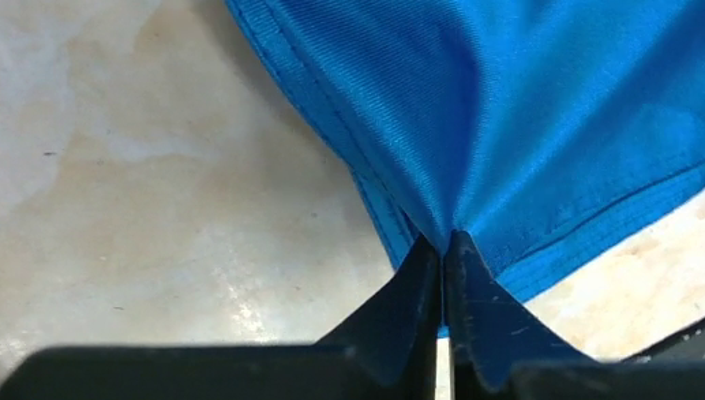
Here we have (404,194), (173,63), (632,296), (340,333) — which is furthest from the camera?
(632,296)

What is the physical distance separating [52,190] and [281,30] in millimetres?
53

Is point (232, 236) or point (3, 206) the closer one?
point (3, 206)

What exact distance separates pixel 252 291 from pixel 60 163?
5.3 cm

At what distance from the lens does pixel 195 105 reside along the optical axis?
0.122m

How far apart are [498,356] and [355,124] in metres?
0.071

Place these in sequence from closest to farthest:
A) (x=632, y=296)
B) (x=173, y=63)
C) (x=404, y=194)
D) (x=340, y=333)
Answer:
(x=340, y=333) → (x=173, y=63) → (x=404, y=194) → (x=632, y=296)

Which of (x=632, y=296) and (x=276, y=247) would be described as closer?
(x=276, y=247)

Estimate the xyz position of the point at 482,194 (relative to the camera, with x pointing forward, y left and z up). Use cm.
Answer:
(15.5, -3.5, 0.1)

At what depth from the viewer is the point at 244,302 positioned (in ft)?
0.504

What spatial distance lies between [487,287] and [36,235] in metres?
0.089

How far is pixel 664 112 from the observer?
0.171 meters

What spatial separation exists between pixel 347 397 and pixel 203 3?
3.71 inches

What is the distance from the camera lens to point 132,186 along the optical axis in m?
0.128

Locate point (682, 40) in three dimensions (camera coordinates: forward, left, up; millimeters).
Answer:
(159, -97, 47)

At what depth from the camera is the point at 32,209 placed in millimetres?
123

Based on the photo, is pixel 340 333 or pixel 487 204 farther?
pixel 487 204

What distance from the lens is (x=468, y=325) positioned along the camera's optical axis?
8.7 centimetres

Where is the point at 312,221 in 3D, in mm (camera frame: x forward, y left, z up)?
(147, 9, -5)

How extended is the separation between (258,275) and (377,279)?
0.033 meters

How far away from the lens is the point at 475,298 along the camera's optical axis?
98mm

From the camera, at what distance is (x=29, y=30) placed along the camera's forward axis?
4.18 inches

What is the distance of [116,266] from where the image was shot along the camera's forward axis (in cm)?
13.6
